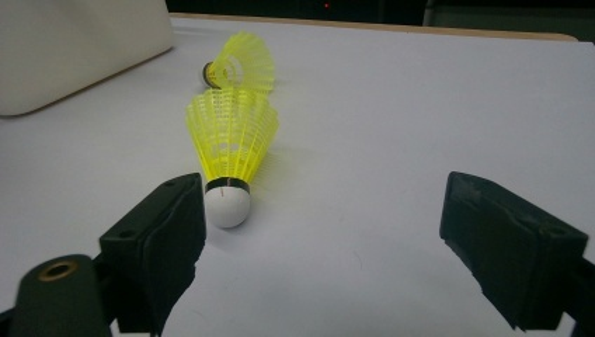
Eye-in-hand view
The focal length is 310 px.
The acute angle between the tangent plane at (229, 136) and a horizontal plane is 35°.
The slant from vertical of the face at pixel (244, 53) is 0°.
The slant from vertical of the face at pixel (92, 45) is 5°.
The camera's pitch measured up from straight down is 50°.
